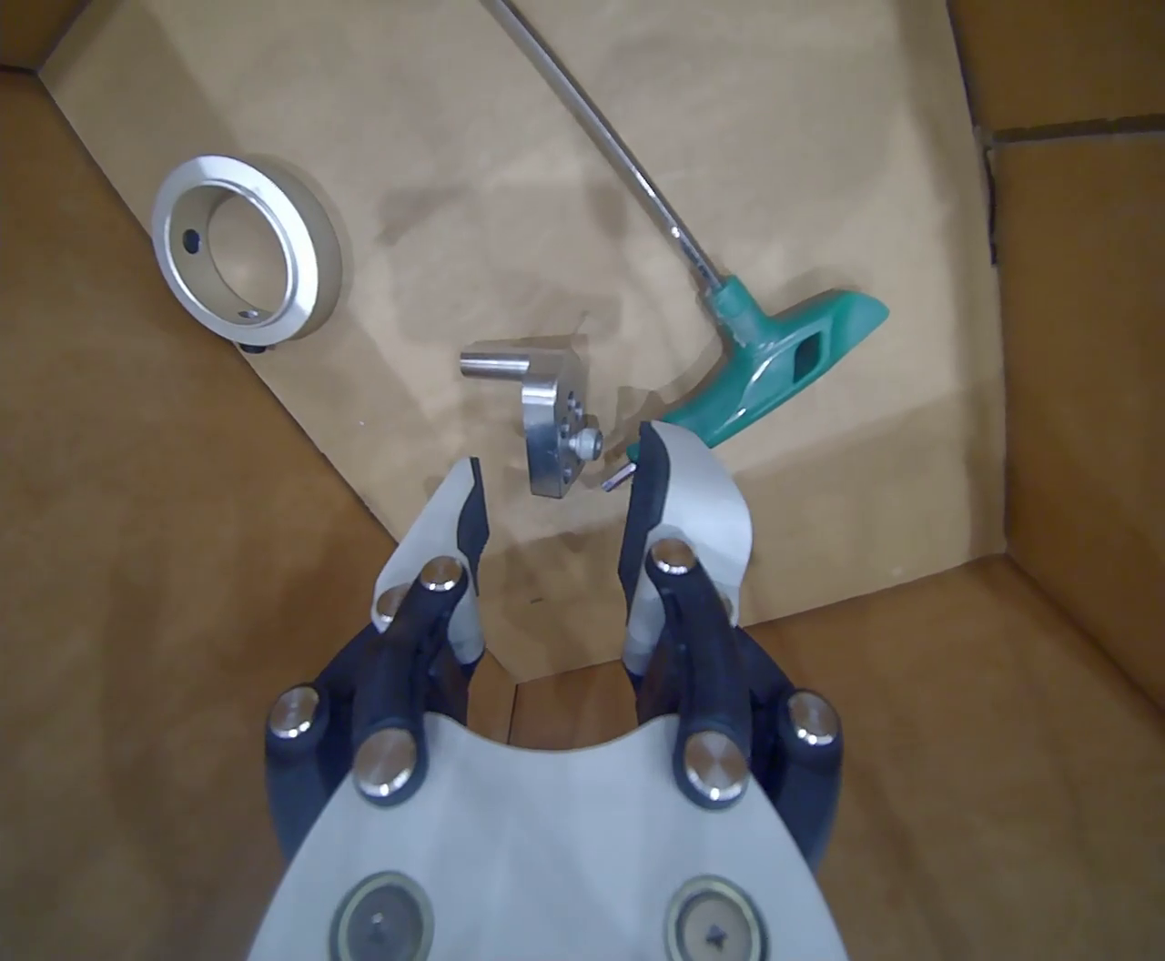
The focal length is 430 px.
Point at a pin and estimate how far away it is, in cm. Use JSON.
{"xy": [552, 415], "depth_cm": 11.8}
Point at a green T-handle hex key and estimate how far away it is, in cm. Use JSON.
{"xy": [782, 351], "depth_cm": 11.5}
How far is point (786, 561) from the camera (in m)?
0.170
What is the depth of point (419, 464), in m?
0.159
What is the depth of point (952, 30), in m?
0.086
